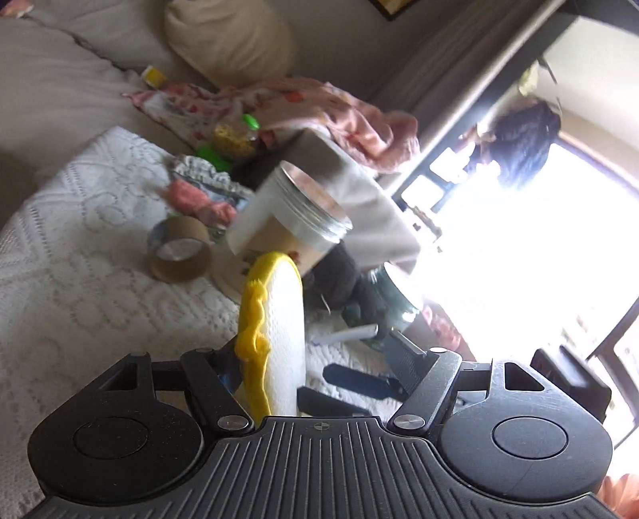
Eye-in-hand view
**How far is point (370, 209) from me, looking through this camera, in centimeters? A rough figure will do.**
45

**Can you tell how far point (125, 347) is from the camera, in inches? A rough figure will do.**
5

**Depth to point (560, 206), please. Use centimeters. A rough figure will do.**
193

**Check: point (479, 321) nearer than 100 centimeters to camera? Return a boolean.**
false

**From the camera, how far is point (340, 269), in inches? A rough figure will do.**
11

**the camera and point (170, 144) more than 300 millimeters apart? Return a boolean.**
true

